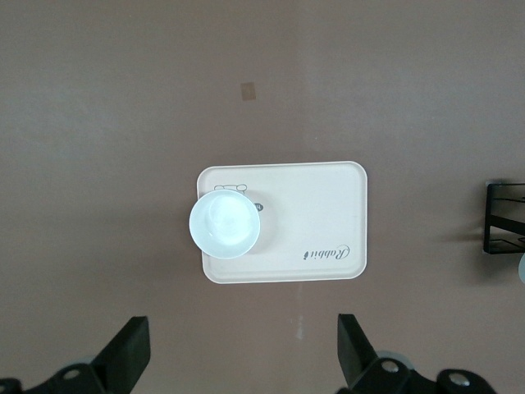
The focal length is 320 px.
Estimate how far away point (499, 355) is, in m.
0.624
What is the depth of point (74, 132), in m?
0.569
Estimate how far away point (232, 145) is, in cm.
57.0
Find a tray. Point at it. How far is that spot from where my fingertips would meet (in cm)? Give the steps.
Where the fingertips would meet: pixel (245, 320), depth ≈ 16.4 cm
Tray: pixel (310, 204), depth ≈ 58.4 cm
Forward = object depth - fingertip depth = 58.4 - 16.4 = 42.0 cm
Right of the fingertips ≈ 9.3 cm
Down from the fingertips ≈ -5.5 cm
Total distance = √(forward² + right² + down²) = √(42.0² + 9.3² + (-5.5)²) = 43.4 cm
